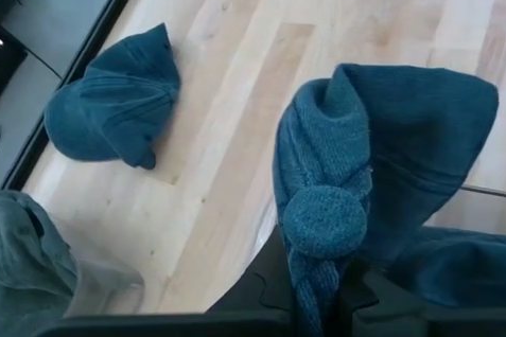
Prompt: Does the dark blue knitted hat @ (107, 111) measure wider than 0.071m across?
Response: Yes

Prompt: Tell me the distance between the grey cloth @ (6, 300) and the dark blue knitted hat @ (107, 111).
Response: 22.1cm

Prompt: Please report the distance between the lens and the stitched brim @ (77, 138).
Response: 45.7cm

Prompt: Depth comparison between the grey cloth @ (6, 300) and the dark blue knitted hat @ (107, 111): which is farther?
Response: The dark blue knitted hat

